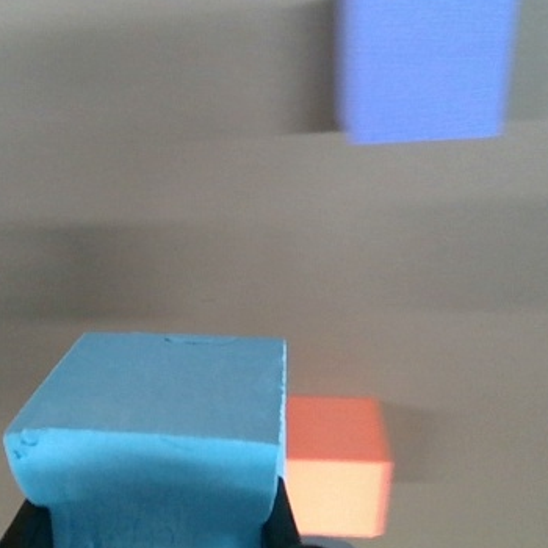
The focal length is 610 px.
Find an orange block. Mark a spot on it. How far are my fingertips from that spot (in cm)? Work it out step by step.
Where the fingertips would meet: at (159, 506), depth ≈ 16.4 cm
Orange block: at (340, 467), depth ≈ 34.9 cm
Forward = object depth - fingertip depth = 34.9 - 16.4 = 18.5 cm
Right of the fingertips ≈ 9.2 cm
Down from the fingertips ≈ 4.5 cm
Total distance = sqrt(forward^2 + right^2 + down^2) = sqrt(18.5^2 + 9.2^2 + 4.5^2) = 21.1 cm
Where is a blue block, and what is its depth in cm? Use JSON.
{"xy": [423, 52], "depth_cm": 24.0}
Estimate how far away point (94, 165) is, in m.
0.34
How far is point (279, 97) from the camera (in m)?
0.31
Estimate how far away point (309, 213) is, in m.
0.34
